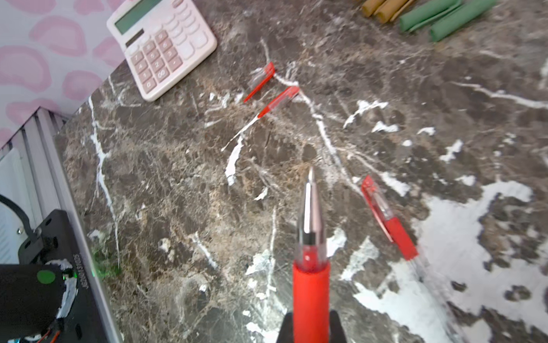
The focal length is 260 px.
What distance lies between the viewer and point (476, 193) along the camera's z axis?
175 mm

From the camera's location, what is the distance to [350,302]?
0.20 m

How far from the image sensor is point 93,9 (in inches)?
17.47

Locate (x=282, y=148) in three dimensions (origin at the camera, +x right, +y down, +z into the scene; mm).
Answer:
(10, -22, 259)

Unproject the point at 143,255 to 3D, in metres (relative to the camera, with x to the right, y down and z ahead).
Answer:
(-0.133, 0.081, 0.297)

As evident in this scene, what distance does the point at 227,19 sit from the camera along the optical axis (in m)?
0.35

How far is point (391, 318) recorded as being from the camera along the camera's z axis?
7.09 inches

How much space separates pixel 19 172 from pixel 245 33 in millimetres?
397

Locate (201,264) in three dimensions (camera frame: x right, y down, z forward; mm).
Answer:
(-67, 81, 263)

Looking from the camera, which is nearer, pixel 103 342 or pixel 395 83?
pixel 395 83

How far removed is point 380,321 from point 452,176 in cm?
11.4

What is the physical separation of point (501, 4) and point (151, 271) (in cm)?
40.8

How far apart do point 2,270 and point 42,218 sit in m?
0.13

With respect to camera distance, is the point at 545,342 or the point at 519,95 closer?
the point at 545,342

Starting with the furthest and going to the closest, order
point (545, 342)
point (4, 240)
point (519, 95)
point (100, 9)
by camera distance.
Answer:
1. point (100, 9)
2. point (4, 240)
3. point (519, 95)
4. point (545, 342)

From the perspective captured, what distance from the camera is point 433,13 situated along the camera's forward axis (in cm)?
22.1

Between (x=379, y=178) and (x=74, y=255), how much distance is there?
0.34 m

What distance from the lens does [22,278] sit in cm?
28.0

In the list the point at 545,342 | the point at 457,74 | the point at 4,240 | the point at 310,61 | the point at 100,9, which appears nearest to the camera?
the point at 545,342

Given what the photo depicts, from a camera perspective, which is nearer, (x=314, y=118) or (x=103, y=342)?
(x=314, y=118)

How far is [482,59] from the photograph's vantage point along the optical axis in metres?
0.20

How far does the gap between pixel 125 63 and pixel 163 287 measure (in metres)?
0.32

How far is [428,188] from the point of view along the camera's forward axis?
0.19m
